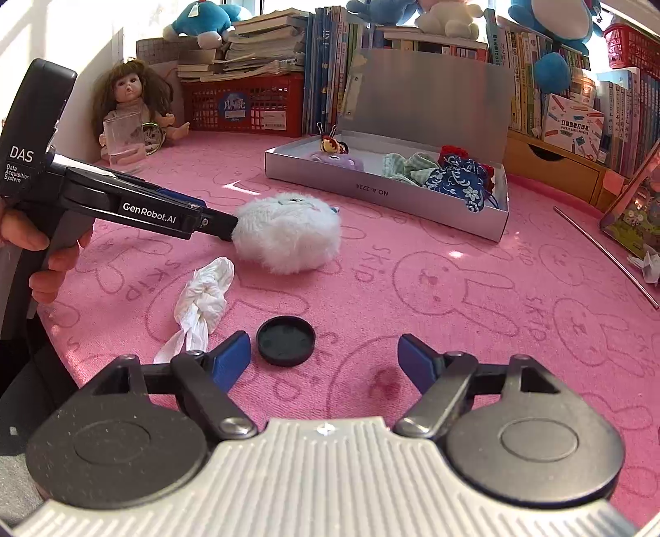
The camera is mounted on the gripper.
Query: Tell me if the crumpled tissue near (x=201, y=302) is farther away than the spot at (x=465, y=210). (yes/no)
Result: no
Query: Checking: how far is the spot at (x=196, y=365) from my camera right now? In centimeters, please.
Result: It's 8.0 centimeters away.
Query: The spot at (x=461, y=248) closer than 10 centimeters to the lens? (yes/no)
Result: no
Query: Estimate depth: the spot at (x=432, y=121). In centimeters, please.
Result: That's 48.2 centimeters.
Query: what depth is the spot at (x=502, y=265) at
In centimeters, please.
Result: About 24.9 centimeters.
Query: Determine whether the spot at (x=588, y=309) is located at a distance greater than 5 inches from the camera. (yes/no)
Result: yes
